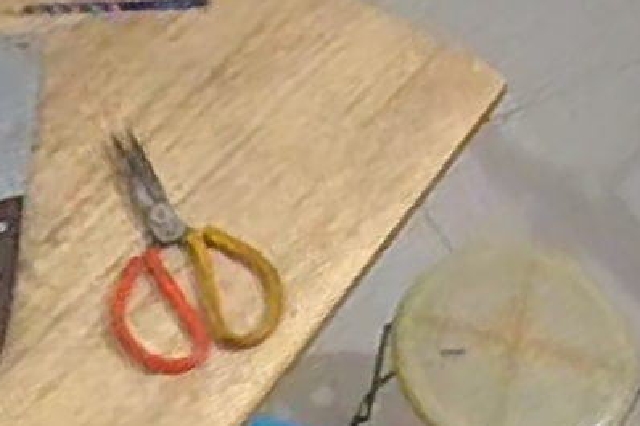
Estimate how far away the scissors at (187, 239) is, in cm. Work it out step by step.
Edges: (126, 129), (264, 341)
Actual size parallel to the image plane ≈ 17.9 cm
Apparent size = √((264 - 126)² + (341 - 129)²) = 253 px
Focal length ≈ 1220 px
Depth = focal length · actual size / apparent size = 1220 · 17.9 / 253 = 86.3 cm
